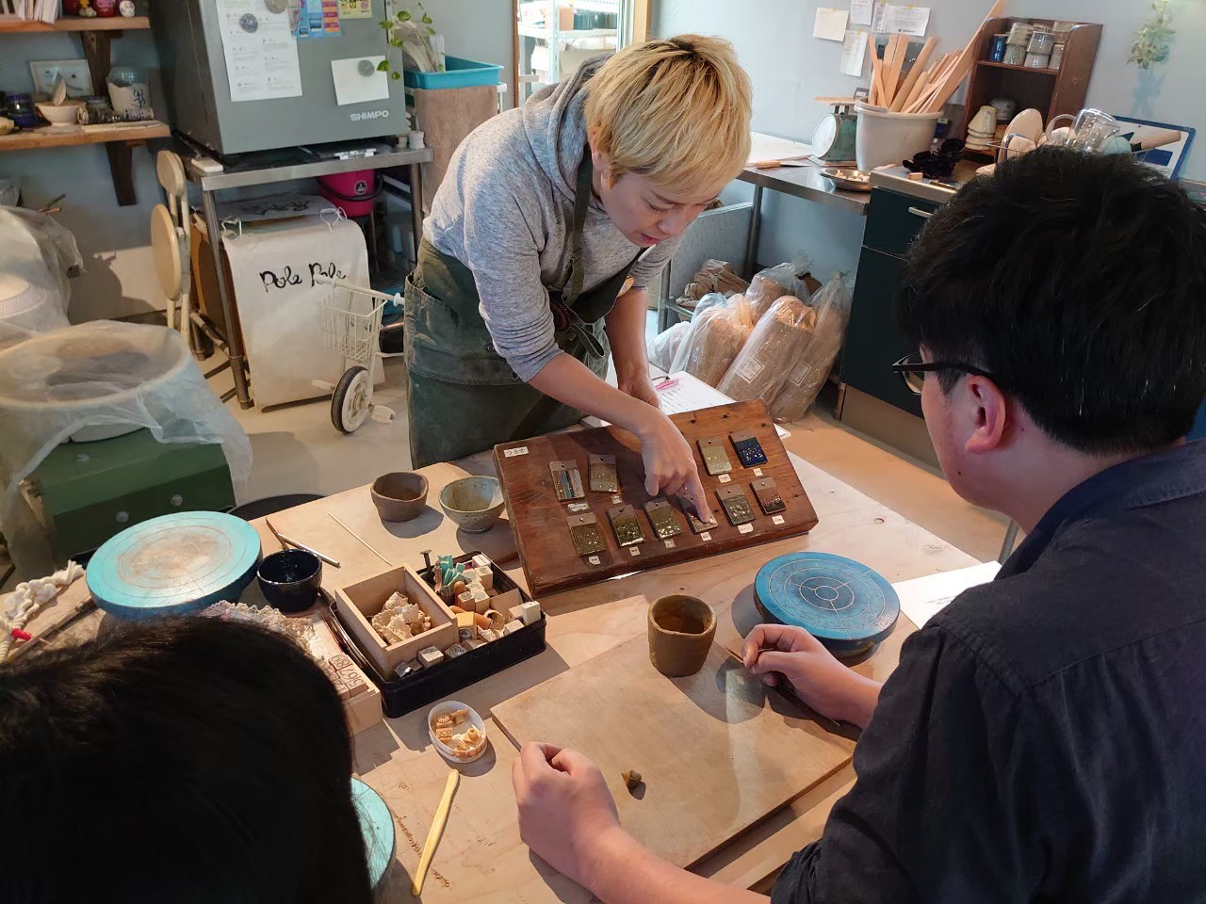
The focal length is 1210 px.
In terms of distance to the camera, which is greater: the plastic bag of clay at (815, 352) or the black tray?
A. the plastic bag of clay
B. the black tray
A. the plastic bag of clay
